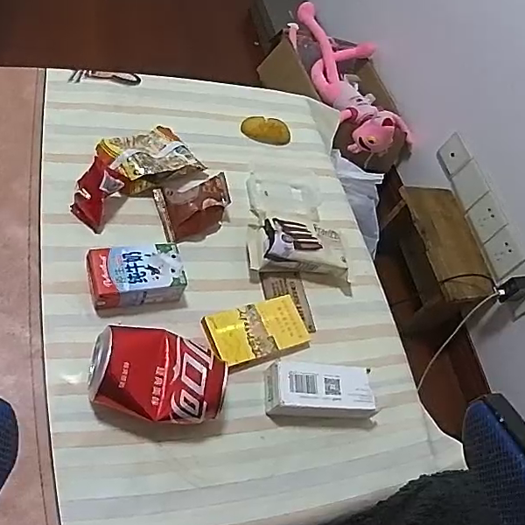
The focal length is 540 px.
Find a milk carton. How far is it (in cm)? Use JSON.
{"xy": [136, 274], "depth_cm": 49.0}
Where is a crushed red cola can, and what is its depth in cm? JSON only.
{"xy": [159, 374], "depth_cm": 43.3}
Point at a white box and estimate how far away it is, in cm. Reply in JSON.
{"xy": [320, 390], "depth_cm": 50.6}
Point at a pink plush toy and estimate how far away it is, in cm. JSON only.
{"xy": [353, 84], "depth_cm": 132.1}
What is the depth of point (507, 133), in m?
1.03
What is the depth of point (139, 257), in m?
0.50
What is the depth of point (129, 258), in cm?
49.7
